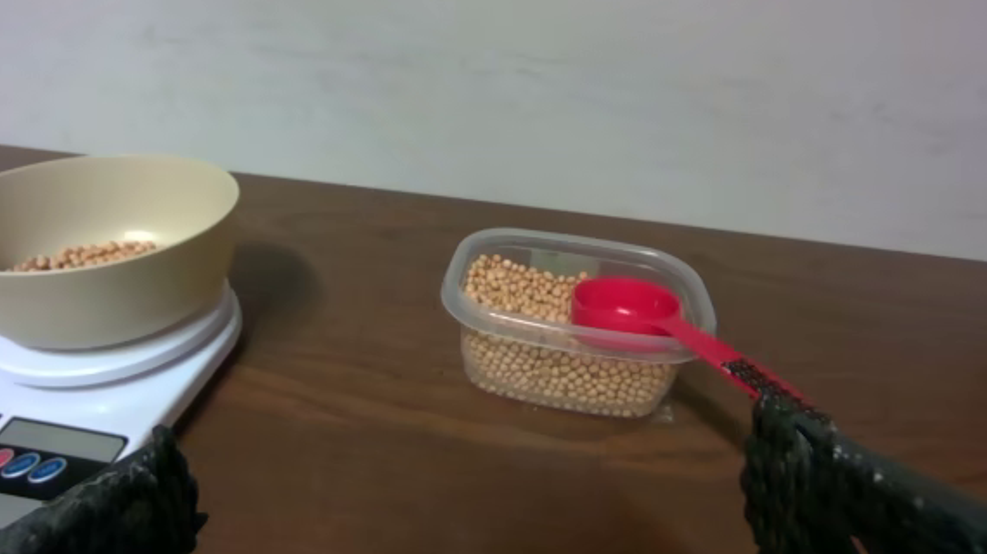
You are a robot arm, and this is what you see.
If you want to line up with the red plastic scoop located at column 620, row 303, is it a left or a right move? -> right
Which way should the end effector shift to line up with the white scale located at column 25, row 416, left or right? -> left
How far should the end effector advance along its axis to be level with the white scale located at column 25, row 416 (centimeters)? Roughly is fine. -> 16
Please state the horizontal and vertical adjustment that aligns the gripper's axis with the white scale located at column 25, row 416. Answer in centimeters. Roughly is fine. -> left by 23, down by 12
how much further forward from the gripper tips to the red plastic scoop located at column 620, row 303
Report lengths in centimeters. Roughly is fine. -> 23
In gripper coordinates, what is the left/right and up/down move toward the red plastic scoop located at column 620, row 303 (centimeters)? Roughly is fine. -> right by 10, down by 9
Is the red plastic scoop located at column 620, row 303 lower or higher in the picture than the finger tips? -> higher
